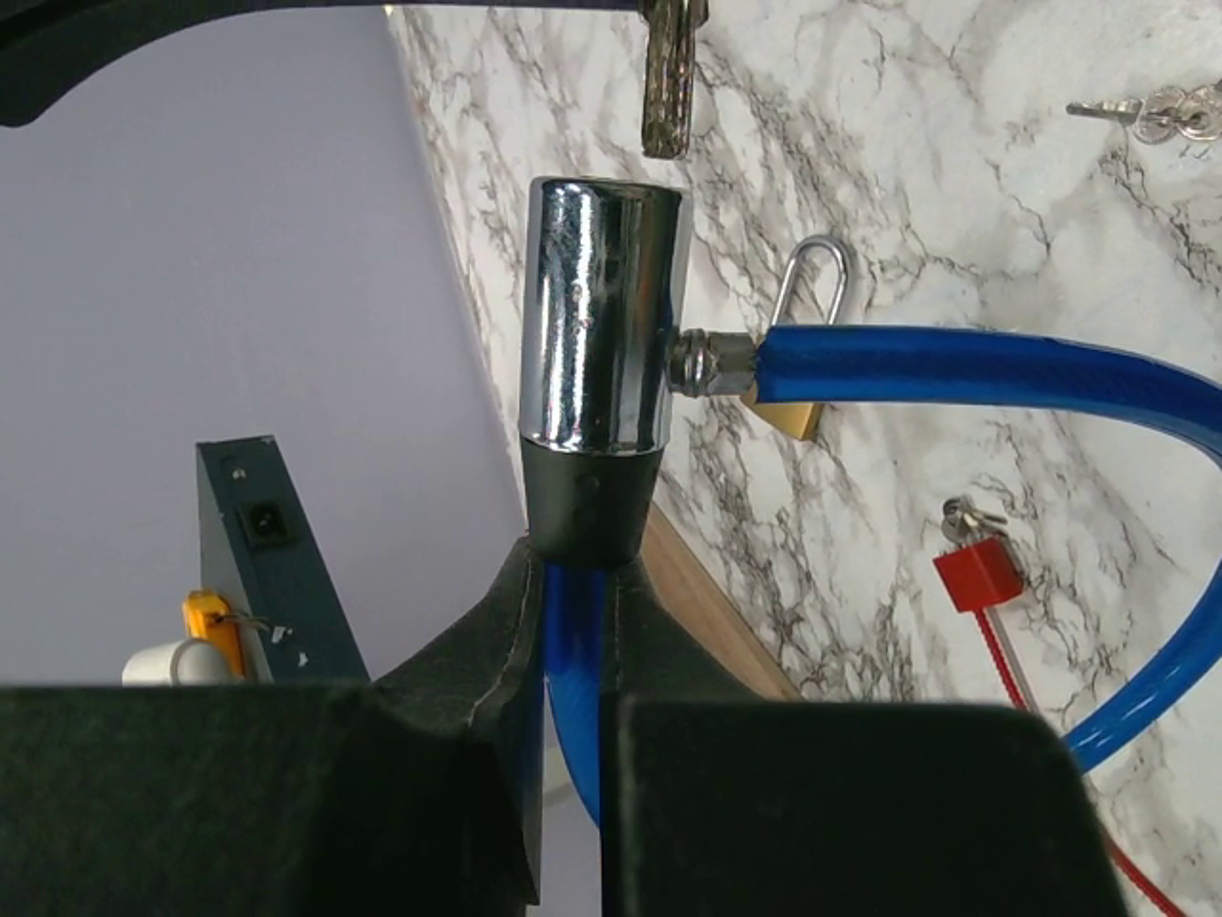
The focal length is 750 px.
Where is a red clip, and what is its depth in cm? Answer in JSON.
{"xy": [982, 577], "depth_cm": 36.1}
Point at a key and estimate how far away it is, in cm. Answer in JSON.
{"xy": [1148, 115], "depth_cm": 29.0}
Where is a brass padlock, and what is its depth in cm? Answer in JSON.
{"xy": [795, 419], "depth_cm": 44.9}
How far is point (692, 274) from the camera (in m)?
0.52
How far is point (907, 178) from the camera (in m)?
0.38
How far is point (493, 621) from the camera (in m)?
0.10
